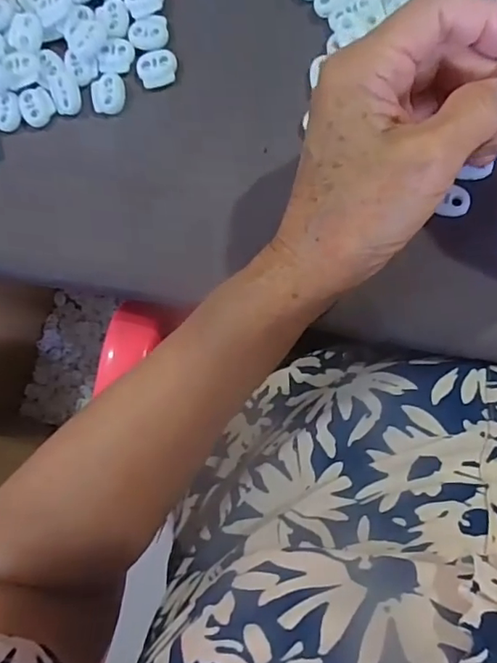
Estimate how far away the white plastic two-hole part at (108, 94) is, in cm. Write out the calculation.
Edge pixels: (108, 73), (108, 115)
True size ≈ 2.4 cm
Size in pixels = 115 - 73 = 42 px
Focal length ≈ 540 px
Depth = focal length · true size / size in pixels = 540 · 2.4 / 42 = 30.9 cm
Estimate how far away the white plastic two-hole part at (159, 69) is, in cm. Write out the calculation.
Edge pixels: (136, 69), (177, 69)
True size ≈ 2.3 cm
Size in pixels = 177 - 136 = 41 px
Depth = focal length · true size / size in pixels = 540 · 2.3 / 41 = 30.3 cm
